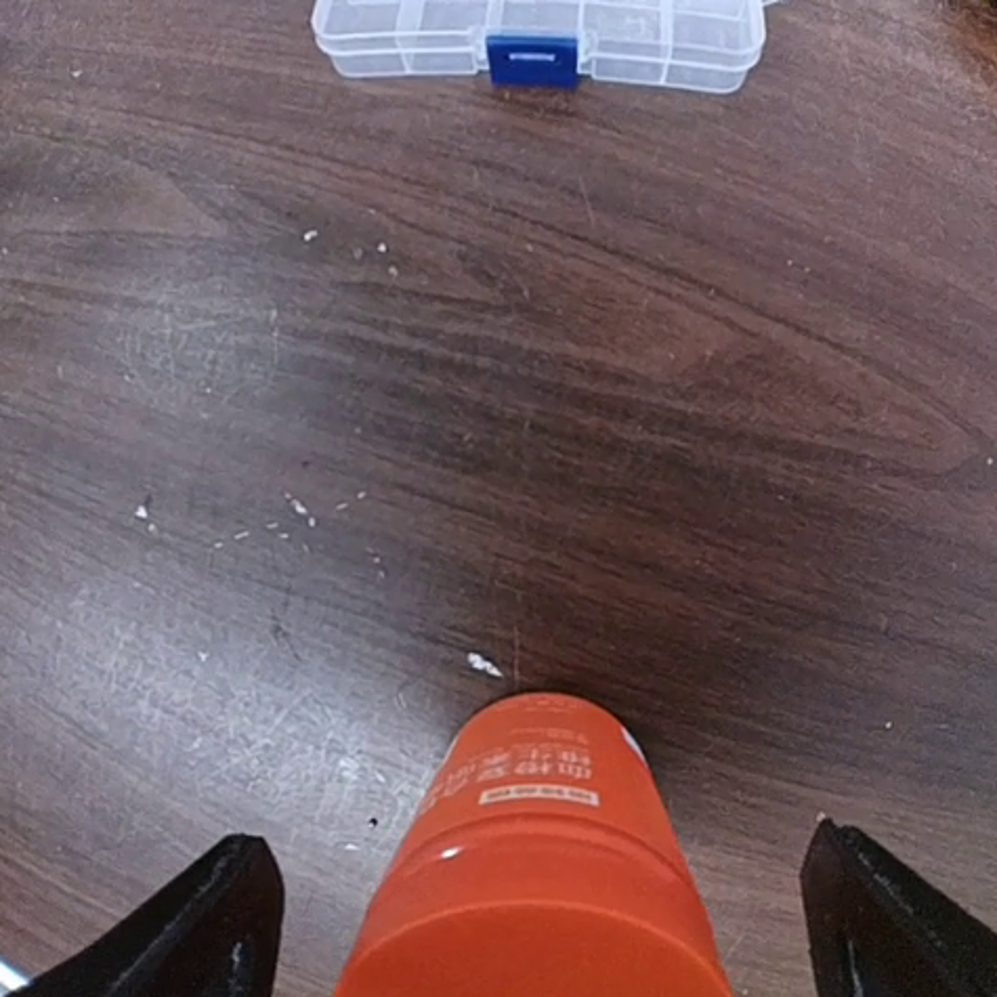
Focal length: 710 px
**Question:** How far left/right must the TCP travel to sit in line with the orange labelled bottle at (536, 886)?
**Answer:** 0.1cm left

